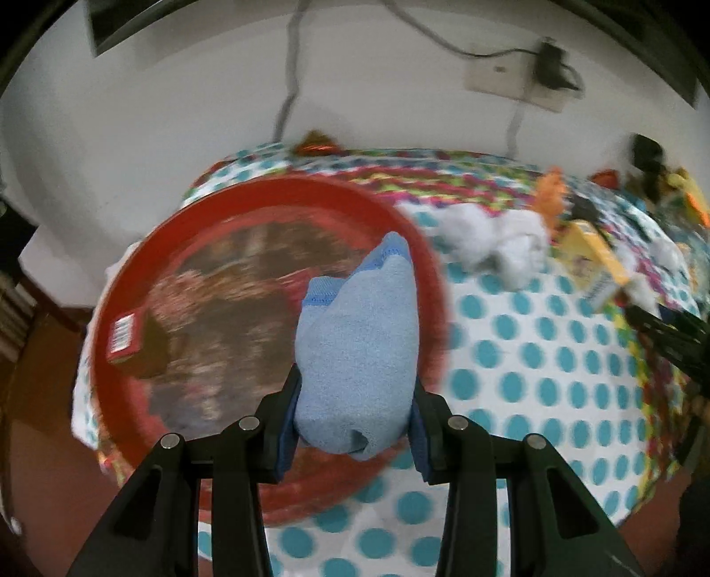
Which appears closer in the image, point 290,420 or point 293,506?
point 290,420

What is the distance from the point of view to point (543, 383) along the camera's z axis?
0.571 feet

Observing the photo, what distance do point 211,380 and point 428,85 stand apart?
44.2 cm

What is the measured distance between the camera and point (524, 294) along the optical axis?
222mm

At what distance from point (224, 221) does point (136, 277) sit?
12.9 centimetres

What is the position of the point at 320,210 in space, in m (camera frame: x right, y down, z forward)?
(-0.038, -0.103, 0.295)

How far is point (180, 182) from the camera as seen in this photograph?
0.43 metres

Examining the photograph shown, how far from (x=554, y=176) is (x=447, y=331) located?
0.23m

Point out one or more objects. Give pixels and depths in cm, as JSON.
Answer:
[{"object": "small red box", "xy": [127, 337], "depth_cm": 16.5}, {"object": "round red tray", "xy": [132, 275], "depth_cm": 23.0}, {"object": "rolled light-blue sock", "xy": [357, 350], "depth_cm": 9.4}]

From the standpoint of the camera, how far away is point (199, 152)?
37.7 cm

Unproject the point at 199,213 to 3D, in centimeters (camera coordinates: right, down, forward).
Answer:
(-18.4, -10.5, 27.6)

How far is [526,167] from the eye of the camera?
0.36m

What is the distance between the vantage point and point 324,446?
8.3 cm

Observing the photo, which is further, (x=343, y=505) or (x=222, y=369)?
(x=222, y=369)

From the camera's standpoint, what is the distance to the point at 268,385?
0.19 m

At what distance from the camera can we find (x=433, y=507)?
0.14m

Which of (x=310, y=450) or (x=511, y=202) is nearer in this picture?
(x=310, y=450)

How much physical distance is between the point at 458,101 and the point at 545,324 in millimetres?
332
